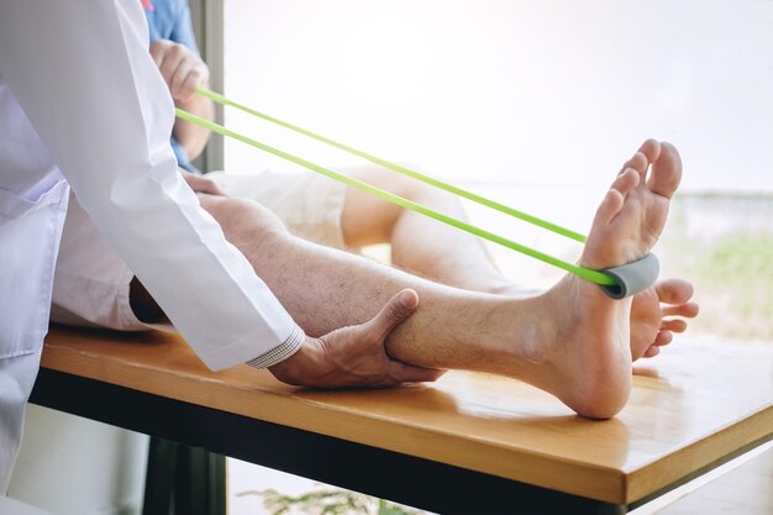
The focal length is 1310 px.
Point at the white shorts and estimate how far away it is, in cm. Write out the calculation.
Position in the image: (112, 277)
Edges: (53, 292), (342, 185)
Size in pixels = sqrt((342 - 53)^2 + (292 - 185)^2) = 308 px
Real size: about 37.7 cm
Distance = focal length * real size / size in pixels = 1310 * 37.7 / 308 = 160.3 cm
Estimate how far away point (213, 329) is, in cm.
126.6
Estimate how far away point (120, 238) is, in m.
1.228
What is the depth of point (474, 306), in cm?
132.0
